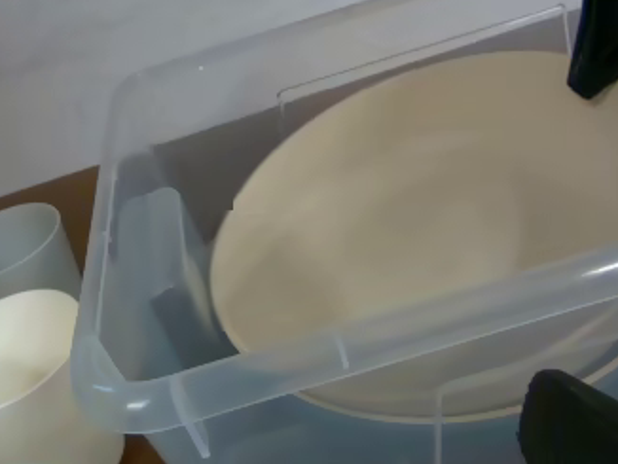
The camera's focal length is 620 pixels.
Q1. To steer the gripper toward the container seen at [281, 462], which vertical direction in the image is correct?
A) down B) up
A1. A

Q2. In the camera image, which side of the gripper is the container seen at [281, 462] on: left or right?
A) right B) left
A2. A

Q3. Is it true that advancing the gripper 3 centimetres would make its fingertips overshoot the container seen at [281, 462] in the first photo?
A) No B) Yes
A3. A

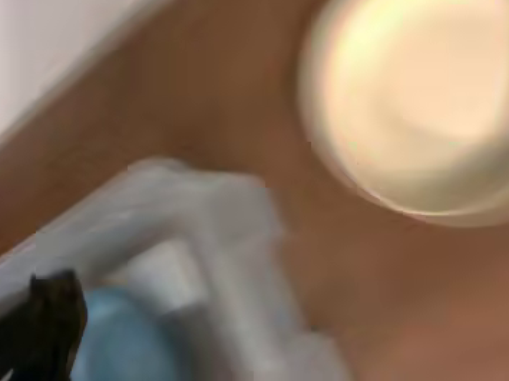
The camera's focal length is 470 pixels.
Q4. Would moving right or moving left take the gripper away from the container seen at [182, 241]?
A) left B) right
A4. B

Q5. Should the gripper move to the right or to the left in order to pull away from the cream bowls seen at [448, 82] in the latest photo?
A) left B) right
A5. A

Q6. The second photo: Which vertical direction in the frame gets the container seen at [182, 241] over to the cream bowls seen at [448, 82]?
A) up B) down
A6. A

